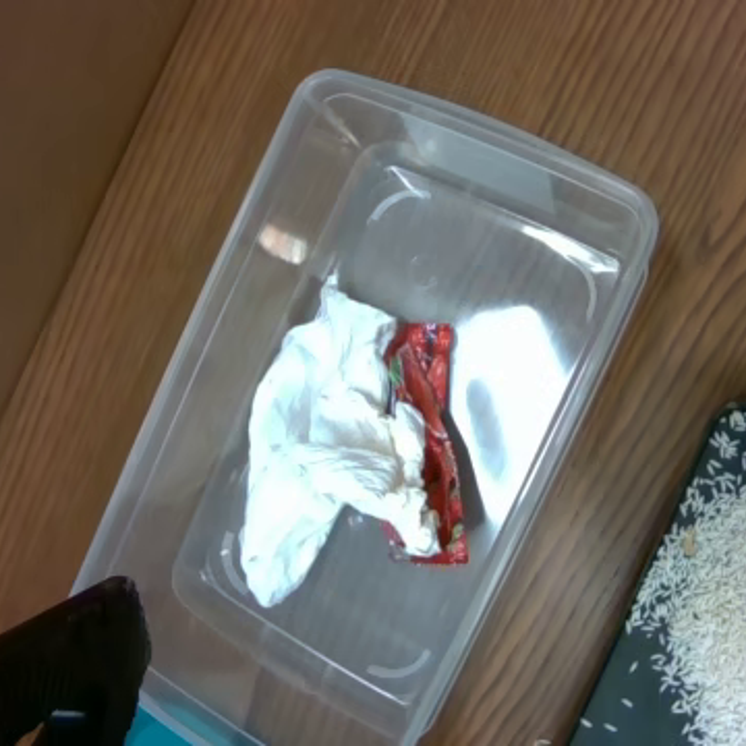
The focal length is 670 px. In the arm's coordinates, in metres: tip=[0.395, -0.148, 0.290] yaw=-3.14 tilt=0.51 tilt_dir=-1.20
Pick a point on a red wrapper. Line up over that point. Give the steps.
Red wrapper: pixel (417, 355)
Going straight down, the gripper lands at: (567, 454)
Error right in the image ≈ -0.085 m
Error up in the image ≈ 0.056 m
Image right, in the arm's axes = (cos(yaw), sin(yaw)) = (cos(-3.14), sin(-3.14)) = (-1.000, -0.002)
Image up, in the arm's axes = (-sin(yaw), cos(yaw)) = (0.002, -1.000)
Move = error right · image right + error up · image up = -0.085 · (-1.000, -0.002) + 0.056 · (0.002, -1.000) = (0.085, -0.056) m
New position = tip + move = (0.395, -0.148) + (0.085, -0.056) = (0.480, -0.204) m
Distance to move = √(0.085² + (-0.056)²) = 0.102 m
Lined up before moving (within 0.02 m)? 0.102 ≥ 0.02, so no
